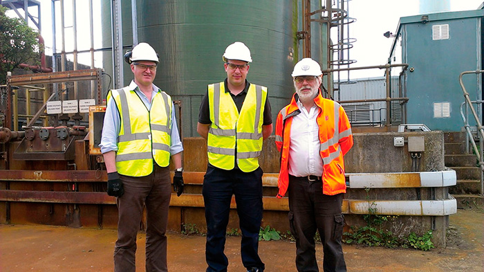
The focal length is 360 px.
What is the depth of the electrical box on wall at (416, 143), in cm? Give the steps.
Opposite edges: (407, 143), (424, 143)
Physical size ≈ 19.0 cm
Size in pixels = 424 - 407 = 17 px
Distance = focal length · physical size / size in pixels = 360 · 19.0 / 17 = 402.4 cm
